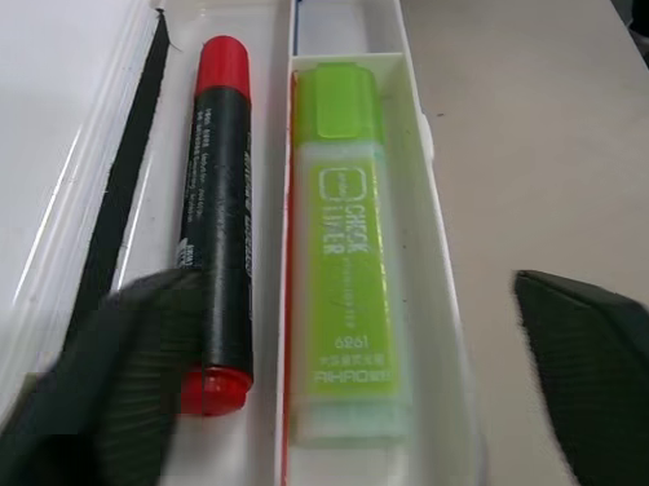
> Which has the larger depth value, the lime-green marker or the red cap at 224,60?
red cap
> How distant is the red cap at 224,60 from the lime-green marker at 349,400? Give it in m. Roughly is fine.
0.12
